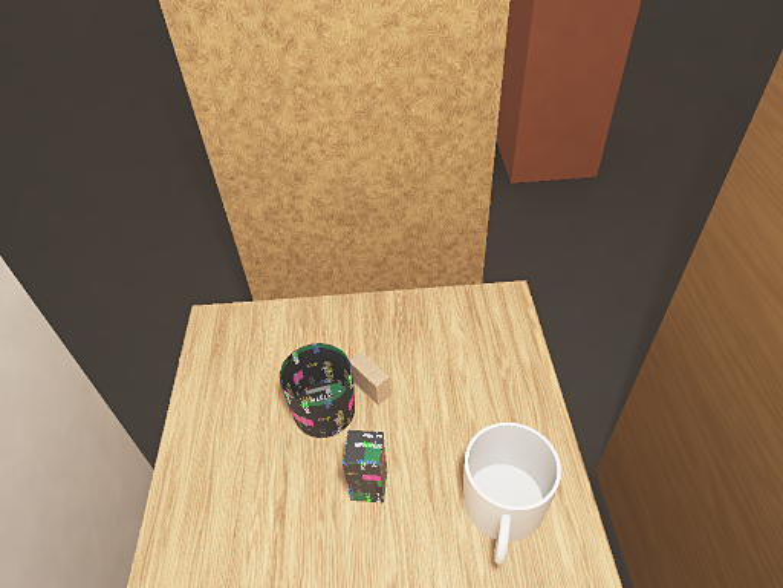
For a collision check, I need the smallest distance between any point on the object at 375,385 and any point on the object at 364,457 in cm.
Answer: 9cm
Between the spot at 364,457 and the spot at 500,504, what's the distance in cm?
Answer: 15cm
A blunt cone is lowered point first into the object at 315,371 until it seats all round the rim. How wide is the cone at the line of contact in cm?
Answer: 8cm
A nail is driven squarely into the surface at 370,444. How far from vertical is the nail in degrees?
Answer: 0 deg
